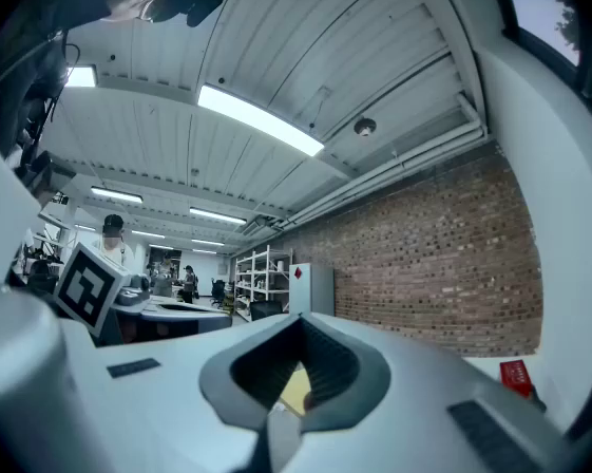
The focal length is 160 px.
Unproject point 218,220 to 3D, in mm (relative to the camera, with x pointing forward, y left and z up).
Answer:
(4134, 2110, 441)

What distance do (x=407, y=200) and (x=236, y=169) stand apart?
2.42 metres

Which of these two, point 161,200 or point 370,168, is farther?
point 161,200

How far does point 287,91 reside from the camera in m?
1.14

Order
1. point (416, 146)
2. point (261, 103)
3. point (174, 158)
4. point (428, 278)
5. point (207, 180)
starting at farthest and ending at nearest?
point (207, 180), point (174, 158), point (416, 146), point (428, 278), point (261, 103)

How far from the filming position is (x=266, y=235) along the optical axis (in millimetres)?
4575

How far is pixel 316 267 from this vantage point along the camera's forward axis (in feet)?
7.48

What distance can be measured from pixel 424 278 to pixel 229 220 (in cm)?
336.0

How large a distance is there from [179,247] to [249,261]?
2.43 meters

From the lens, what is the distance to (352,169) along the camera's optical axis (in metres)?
2.19

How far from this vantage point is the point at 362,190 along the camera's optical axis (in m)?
2.09

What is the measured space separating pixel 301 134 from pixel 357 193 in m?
1.29

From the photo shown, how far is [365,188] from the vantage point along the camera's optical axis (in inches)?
79.04

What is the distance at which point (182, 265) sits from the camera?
177.96 inches

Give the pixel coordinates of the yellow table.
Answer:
[296,389]

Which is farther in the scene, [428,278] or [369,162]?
[369,162]

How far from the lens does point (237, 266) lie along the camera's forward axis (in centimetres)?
478.4

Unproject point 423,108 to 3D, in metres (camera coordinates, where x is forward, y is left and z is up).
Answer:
(1.084, -1.306, 1.324)
